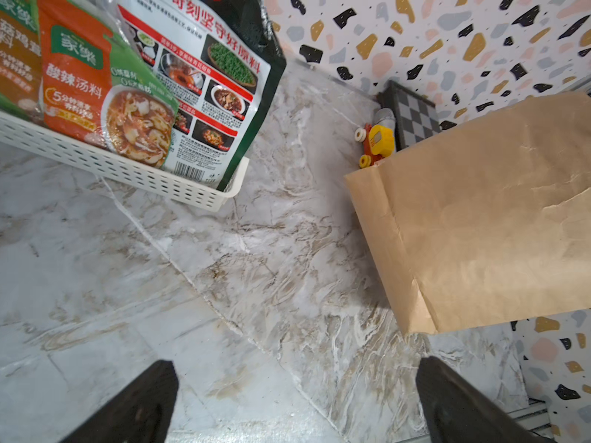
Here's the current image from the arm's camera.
Input: Along the viewing direction, how far away is point (354, 234) (m)? No need to be exact.
Output: Point (354, 234) sits about 0.50 metres away.
Input: Give an estimate of the distance between point (530, 119) and point (354, 234). Give it in m. No need to be exact.
Output: 0.29 metres or so.
Input: Give the depth of point (487, 341) relative to the camera. Give it in m. No need to be exact.
Output: About 0.59 metres.
Input: Nearer to camera: point (349, 240), or point (530, 119)?
Output: Point (530, 119) is nearer.
Input: From the camera's point of view, is point (337, 57) more than 1 metre away? (yes/no)
Output: No
Input: distance camera point (497, 233)
Give it in m. No need to be exact.
Output: Around 0.30 metres.
Input: Checking: how far is point (487, 341) from point (497, 233) (m)? No need to be exact.
Output: Around 0.44 metres, point to point.
Input: Has point (454, 183) got more than 0.77 metres of space between it and the camera? (yes/no)
Output: No
